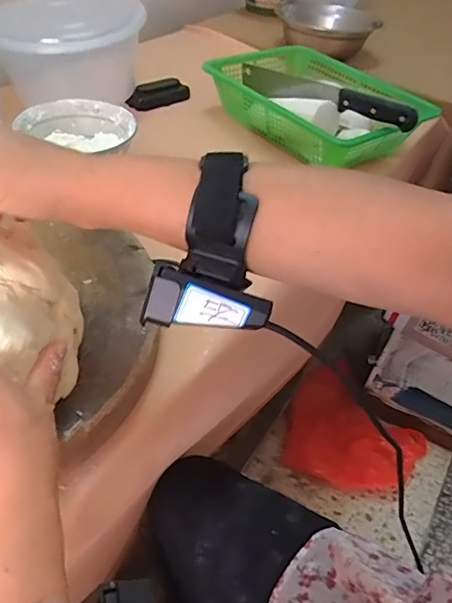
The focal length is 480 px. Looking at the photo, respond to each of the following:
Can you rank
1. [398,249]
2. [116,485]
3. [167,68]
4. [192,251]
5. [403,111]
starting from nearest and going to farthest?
[398,249]
[192,251]
[116,485]
[403,111]
[167,68]

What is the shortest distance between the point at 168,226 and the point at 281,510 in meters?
0.375

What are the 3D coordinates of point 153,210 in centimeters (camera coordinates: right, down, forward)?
(-4.1, -5.1, 27.0)

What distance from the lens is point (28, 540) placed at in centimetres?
23.2

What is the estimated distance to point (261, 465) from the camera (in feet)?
3.744

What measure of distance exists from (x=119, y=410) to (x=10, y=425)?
0.337 ft

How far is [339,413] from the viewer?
120.3 cm

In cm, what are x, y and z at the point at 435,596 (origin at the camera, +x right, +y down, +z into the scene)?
(16.1, 22.8, 38.0)

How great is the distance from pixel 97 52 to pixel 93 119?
0.405 feet

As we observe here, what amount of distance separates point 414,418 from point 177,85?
93.1cm

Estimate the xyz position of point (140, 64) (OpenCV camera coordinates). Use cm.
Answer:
(-19.6, -54.3, 110.0)

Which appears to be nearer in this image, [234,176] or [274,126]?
[234,176]

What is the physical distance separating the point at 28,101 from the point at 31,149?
577mm

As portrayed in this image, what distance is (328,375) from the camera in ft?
4.026

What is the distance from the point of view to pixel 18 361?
29.0 cm

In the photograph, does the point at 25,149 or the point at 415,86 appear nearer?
the point at 25,149

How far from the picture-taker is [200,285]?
281 mm

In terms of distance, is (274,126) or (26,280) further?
(274,126)

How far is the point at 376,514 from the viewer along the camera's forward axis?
3.546 ft

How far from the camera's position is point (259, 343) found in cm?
84.2

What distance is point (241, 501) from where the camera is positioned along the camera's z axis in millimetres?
533

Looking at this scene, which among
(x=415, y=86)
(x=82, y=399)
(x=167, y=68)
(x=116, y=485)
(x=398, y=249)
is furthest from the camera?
(x=415, y=86)

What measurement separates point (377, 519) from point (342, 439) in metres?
0.187
